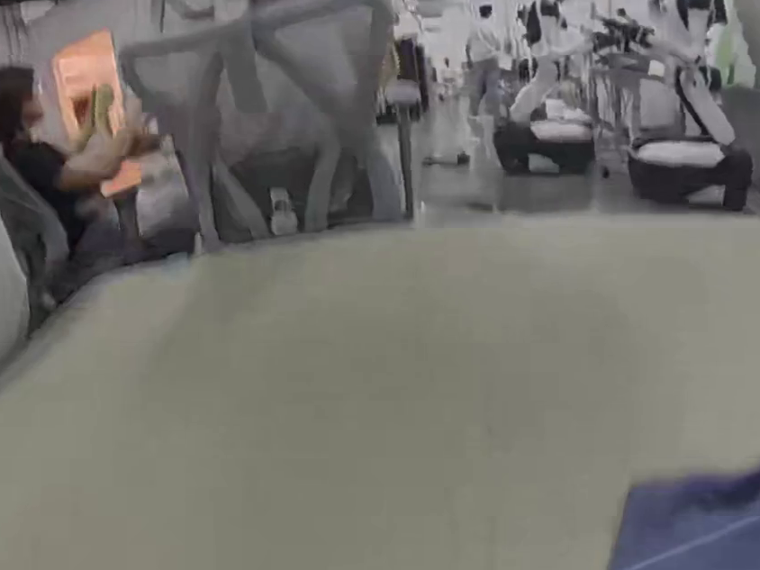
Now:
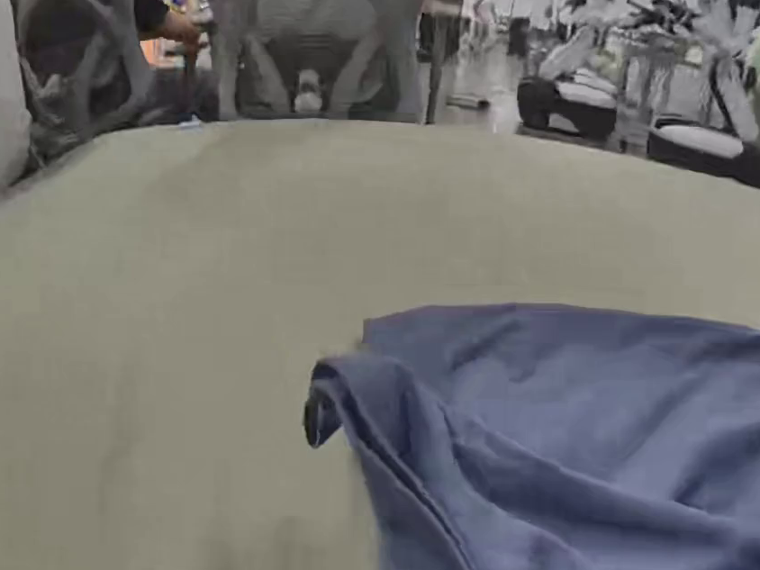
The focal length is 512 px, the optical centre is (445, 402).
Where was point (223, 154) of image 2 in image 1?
[210, 296]
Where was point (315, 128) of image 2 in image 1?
[295, 250]
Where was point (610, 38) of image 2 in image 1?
[571, 65]
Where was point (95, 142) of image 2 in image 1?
[88, 294]
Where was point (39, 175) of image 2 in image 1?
[41, 340]
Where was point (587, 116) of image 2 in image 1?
[565, 152]
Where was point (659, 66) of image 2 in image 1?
[624, 85]
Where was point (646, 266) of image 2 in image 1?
[637, 367]
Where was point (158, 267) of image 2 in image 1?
[168, 458]
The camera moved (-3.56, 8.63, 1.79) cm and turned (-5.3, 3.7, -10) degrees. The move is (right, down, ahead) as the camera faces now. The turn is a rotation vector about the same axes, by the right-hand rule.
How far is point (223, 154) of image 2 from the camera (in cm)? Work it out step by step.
Match in image 1: (210, 296)
Lens distortion: too large to triangulate
Depth ≈ 68.8 cm
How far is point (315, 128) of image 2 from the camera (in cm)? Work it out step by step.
Match in image 1: (295, 250)
Lens distortion: too large to triangulate
Depth ≈ 82.2 cm
